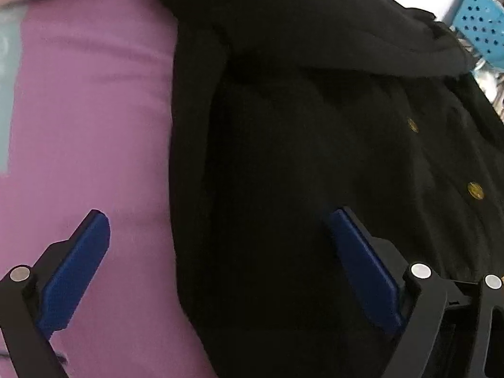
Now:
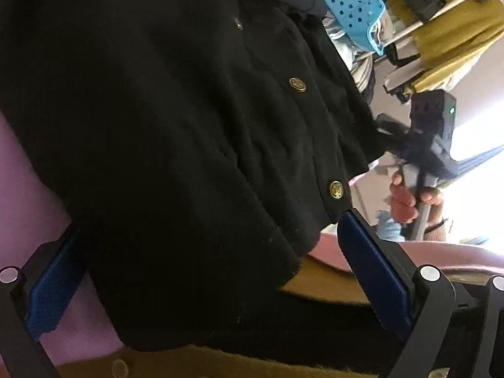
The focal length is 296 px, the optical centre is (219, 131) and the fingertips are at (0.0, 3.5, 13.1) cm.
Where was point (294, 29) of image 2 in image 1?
[457, 104]
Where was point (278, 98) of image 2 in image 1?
[461, 213]
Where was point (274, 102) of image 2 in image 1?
[459, 220]
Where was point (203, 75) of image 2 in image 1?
[406, 222]
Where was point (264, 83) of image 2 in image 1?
[449, 201]
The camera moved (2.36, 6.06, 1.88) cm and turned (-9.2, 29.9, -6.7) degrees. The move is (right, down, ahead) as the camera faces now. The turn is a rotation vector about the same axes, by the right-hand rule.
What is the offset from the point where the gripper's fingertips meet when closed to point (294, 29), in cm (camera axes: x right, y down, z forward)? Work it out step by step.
In image 1: (457, 104)
Lens distortion: too large to triangulate
Depth ~ 31.7 cm
Right of the camera ~ 8.6 cm
Down from the camera ~ -11.7 cm
Offset = (right, down, depth) - fingertips = (8.6, -11.7, 31.7) - (0.0, 3.5, 13.1) = (8.6, -15.2, 18.6) cm
Between the fingers? no
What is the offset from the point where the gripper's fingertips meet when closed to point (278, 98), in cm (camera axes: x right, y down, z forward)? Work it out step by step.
In image 1: (461, 213)
Lens distortion: too large to triangulate
Depth ~ 18.2 cm
Right of the camera = (x - centre x) * depth / focal length = (278 - 219) * 18.2 / 296 = 3.6 cm
Down from the camera = (y - centre y) * depth / focal length = (98 - 131) * 18.2 / 296 = -2.0 cm
Offset = (right, down, depth) - fingertips = (3.6, -2.0, 18.2) - (0.0, 3.5, 13.1) = (3.6, -5.5, 5.1) cm
Between the fingers? no
